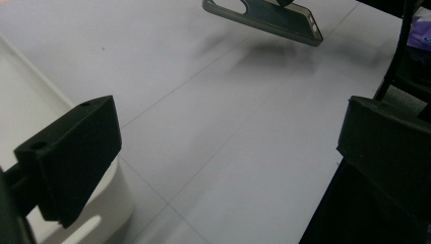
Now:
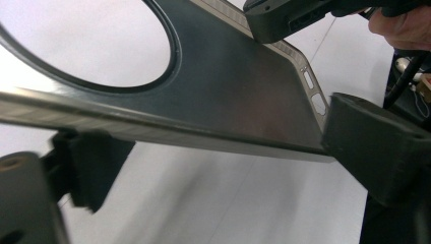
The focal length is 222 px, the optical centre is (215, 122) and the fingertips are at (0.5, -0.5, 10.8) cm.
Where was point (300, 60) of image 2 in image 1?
[307, 13]
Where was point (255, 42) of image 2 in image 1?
[281, 7]
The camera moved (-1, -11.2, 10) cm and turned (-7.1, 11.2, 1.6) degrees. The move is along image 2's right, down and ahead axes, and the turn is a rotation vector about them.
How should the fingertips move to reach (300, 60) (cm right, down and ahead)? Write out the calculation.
Same point in image 1: (307, 13)
Lens distortion: small
Without the rotation = (307, 13) rotated by (7.1, -11.2, -1.6) degrees = (261, -18)
Disparity in y = -18 - 60 = -78 px
Pixels from centre = -18 - 122 = -140 px
Depth = (focal length * move down - pixels from centre * move ahead) / disparity = (222 * (-11.2) - (-140) * 10) / (-78) = (-2486.4 - (-1400)) / (-78) = -1086.4 / (-78) = 13.9 cm
Right of the camera = (x - centre x) * depth / focal length = (300 - 215) * 13.9 / 222 = 5.3 cm
Down from the camera = (y - centre y) * depth / focal length = (60 - 122) * 13.9 / 222 = -3.9 cm
Offset = (right, down, depth) - fingertips = (5.3, -3.9, 13.9) - (0.5, -0.5, 10.8) = (4.8, -3.4, 3.1) cm
Would the fingertips close on that exact spot? no
